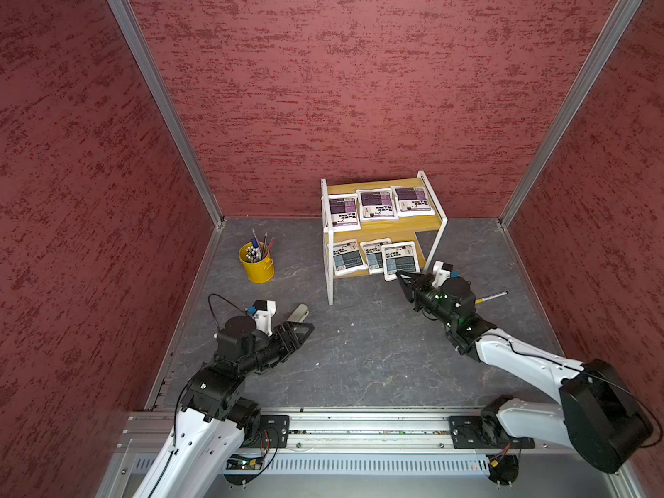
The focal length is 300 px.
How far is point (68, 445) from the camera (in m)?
0.608
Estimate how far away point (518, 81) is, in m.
0.855
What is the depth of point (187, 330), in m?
0.949
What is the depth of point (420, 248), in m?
0.929
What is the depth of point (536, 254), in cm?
107.4
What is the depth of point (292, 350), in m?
0.636
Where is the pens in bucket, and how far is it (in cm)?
(257, 251), 100.0 cm
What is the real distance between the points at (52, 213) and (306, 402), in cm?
69.4
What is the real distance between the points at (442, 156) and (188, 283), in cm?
99.9
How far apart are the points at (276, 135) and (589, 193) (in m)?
0.946
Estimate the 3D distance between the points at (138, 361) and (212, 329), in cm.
19.6
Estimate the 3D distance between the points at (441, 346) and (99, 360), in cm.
87.2
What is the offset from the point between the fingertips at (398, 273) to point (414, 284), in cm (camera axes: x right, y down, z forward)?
2.3, 1.8, -10.2
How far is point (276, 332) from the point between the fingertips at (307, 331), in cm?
10.8
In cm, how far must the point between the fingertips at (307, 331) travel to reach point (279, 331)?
10.8
